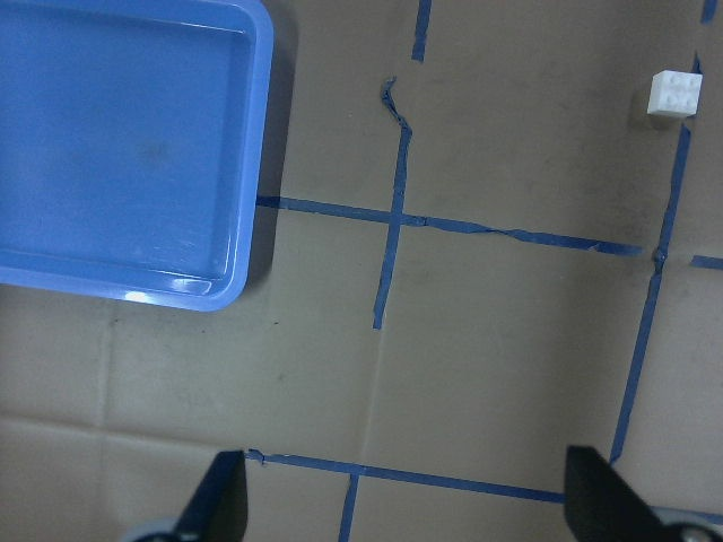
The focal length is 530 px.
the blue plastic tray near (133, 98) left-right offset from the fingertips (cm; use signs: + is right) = -21.3
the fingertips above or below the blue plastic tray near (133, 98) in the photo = below
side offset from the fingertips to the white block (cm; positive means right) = 24.3
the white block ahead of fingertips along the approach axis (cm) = 29.0
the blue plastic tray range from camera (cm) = 45.7
